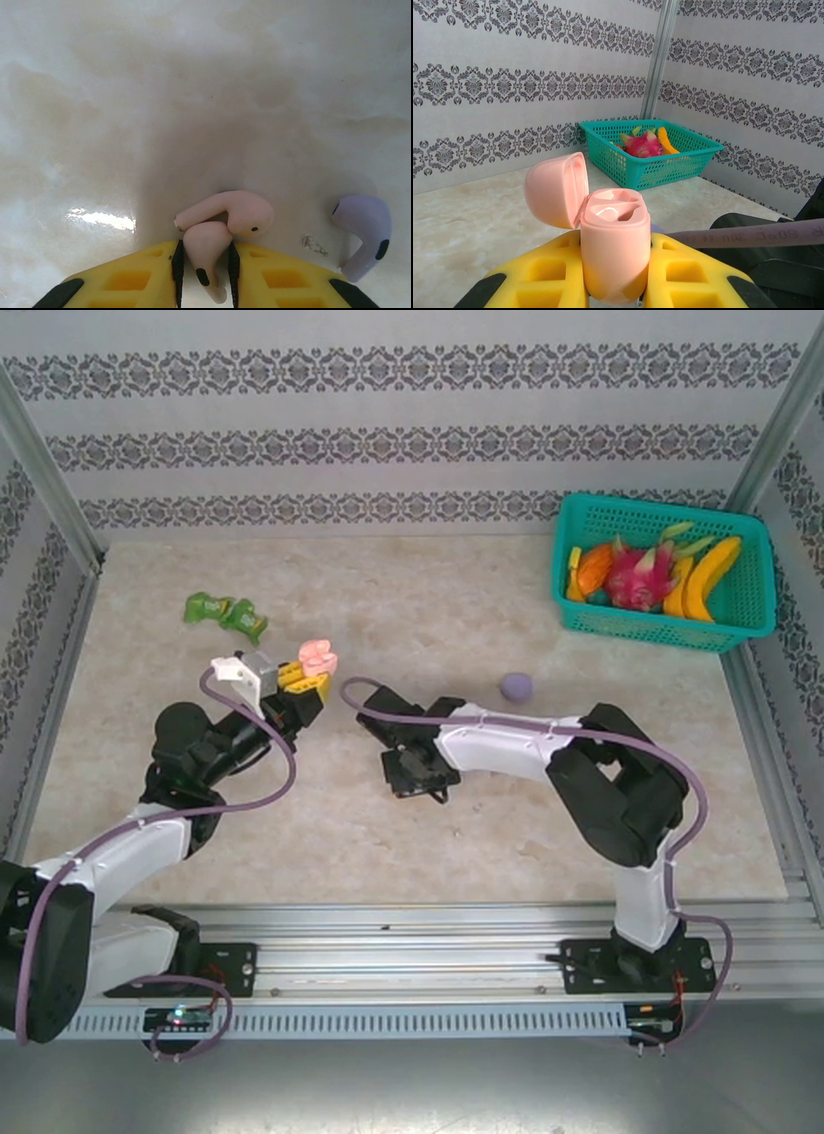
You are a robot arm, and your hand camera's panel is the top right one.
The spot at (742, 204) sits 25.0 in from the camera.
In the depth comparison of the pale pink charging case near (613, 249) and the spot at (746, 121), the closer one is the pale pink charging case near (613, 249).
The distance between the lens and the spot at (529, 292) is 2.4 in.
